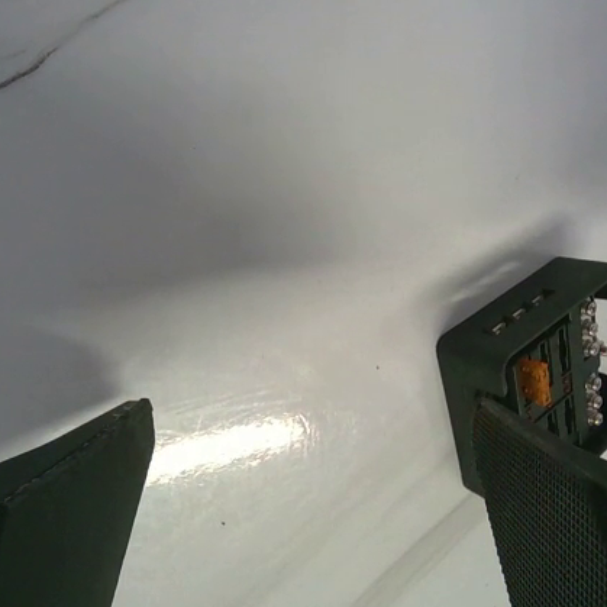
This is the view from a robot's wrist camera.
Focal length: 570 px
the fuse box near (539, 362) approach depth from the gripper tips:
2 inches
